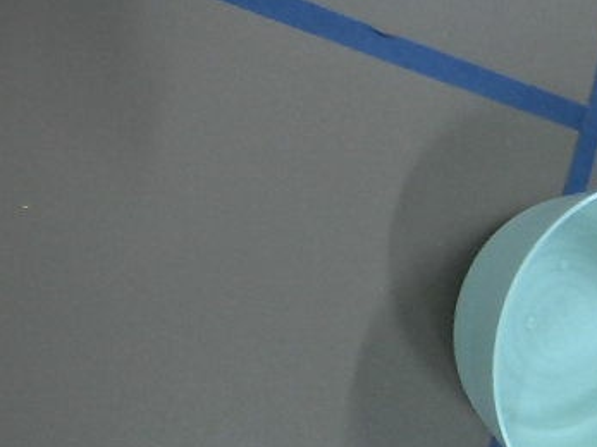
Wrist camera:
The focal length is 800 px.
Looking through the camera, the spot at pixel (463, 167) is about 29.9 centimetres away.
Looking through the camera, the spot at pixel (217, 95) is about 26.7 centimetres away.
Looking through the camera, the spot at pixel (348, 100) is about 28.1 centimetres away.
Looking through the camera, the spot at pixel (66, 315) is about 26.1 centimetres away.
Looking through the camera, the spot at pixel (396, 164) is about 29.0 centimetres away.
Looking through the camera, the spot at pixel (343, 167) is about 28.4 centimetres away.
